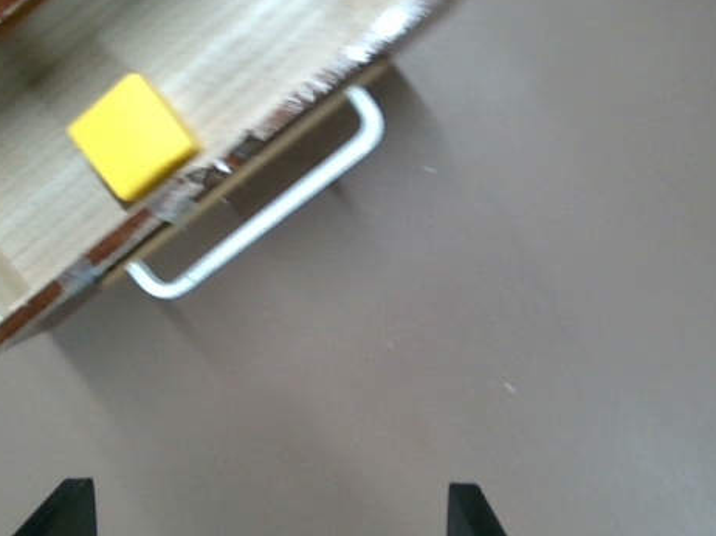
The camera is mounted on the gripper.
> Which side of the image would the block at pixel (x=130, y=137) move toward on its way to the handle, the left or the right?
right
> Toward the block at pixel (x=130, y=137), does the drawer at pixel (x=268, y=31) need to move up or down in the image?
down
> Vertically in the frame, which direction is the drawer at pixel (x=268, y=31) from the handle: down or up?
up
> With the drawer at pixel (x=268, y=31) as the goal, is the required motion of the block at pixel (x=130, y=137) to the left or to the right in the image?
right
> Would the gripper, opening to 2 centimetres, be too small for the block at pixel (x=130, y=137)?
yes
